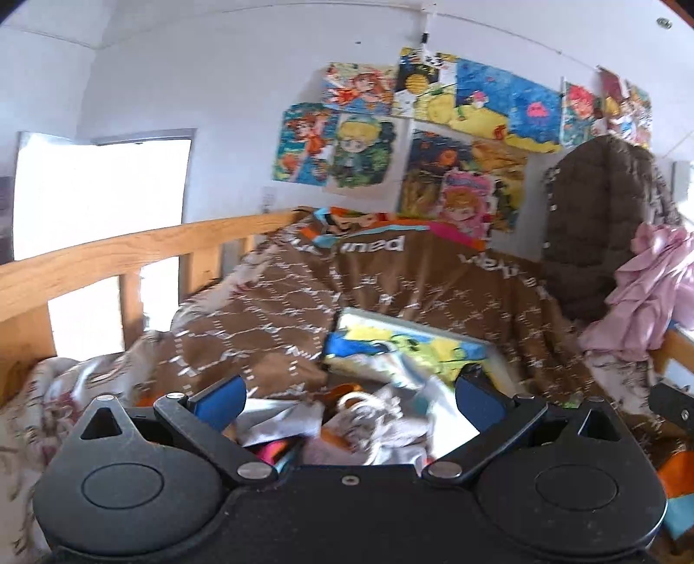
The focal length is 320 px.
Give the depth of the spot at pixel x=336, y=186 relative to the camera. 1.315 m
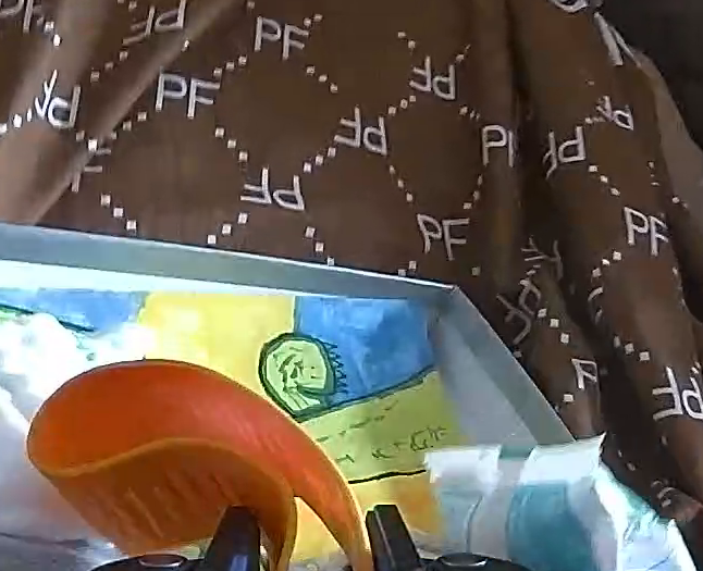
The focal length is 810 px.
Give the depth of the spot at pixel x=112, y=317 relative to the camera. 0.307 m
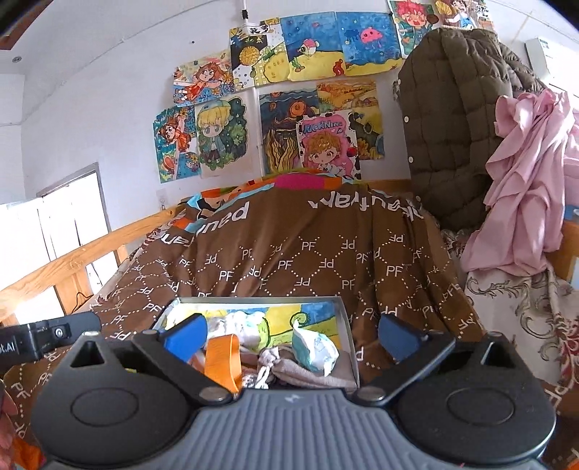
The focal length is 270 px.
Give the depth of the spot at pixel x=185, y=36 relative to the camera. 0.950 m
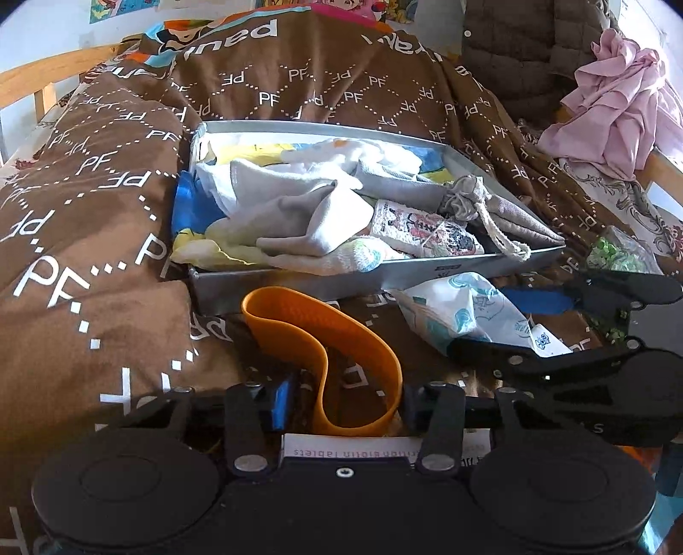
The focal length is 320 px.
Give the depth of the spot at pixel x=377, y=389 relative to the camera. 0.163 m
